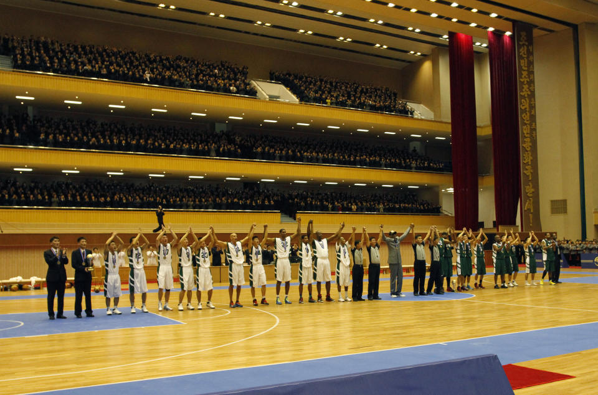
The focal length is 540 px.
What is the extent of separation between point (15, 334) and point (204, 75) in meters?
25.2

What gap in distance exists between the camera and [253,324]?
11.6 meters

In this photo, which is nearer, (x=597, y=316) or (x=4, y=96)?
(x=597, y=316)

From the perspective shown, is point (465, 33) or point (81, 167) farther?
point (465, 33)

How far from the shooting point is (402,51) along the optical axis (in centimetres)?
4291

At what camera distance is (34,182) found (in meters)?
28.7

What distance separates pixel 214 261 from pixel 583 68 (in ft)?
92.8

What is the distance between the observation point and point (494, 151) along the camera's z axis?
1443 inches

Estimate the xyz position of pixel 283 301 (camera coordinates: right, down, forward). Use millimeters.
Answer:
(-471, 3204, 16625)

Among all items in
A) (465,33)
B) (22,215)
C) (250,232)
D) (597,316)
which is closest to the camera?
(597,316)

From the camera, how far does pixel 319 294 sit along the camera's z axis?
16078 millimetres

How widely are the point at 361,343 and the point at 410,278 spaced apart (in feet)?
55.9

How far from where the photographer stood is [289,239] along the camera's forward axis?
15406 millimetres

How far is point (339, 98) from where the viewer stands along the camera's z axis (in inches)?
1449

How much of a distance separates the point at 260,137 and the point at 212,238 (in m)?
22.6

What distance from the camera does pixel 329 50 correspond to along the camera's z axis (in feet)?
138

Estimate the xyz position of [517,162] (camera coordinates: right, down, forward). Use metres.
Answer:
(14.83, -2.35, 36.56)

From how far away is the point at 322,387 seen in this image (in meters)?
3.49

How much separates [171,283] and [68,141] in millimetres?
17337

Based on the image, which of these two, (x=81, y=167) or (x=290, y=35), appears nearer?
(x=81, y=167)

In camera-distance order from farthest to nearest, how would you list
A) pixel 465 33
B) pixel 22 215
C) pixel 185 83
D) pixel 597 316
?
pixel 465 33
pixel 185 83
pixel 22 215
pixel 597 316

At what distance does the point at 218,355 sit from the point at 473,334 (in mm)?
4672

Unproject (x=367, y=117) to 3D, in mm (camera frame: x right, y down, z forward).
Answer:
(4709, -5476, 36812)
